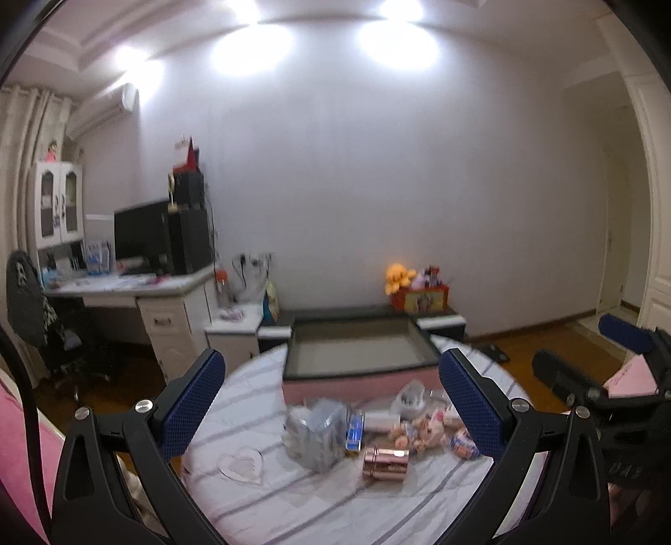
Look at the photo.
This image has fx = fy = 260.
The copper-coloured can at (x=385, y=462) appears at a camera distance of 0.2 metres.
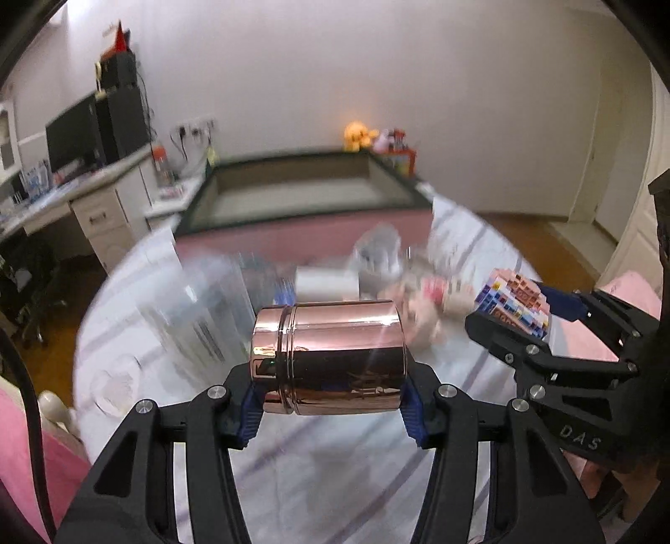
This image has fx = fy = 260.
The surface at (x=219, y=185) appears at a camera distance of 0.4 metres.
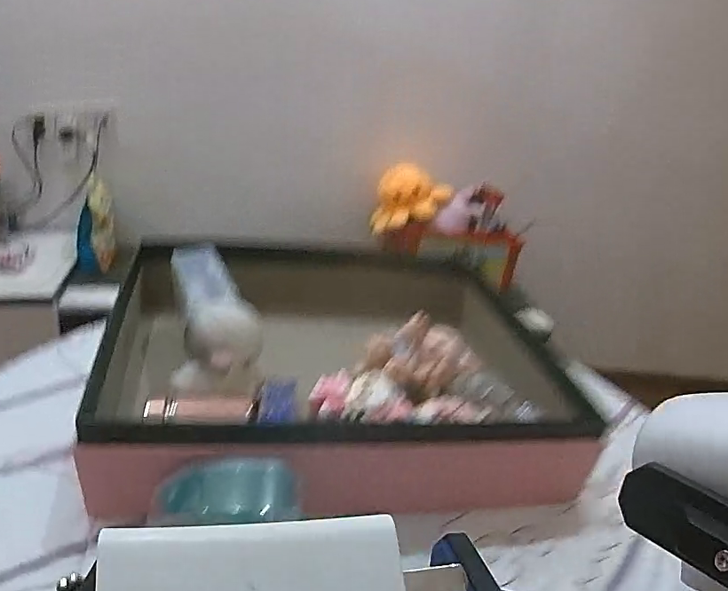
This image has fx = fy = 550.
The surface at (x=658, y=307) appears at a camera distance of 1.8 metres.
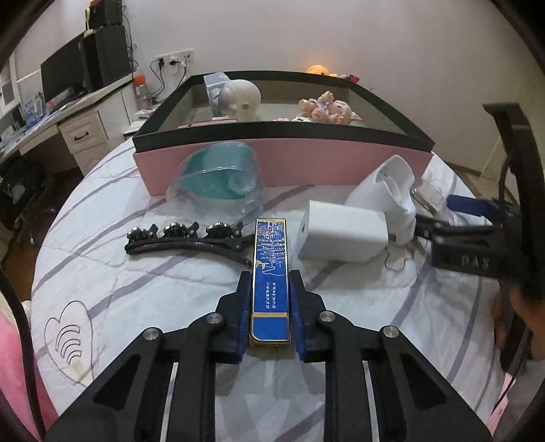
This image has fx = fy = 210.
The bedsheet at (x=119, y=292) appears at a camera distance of 0.1 metres.
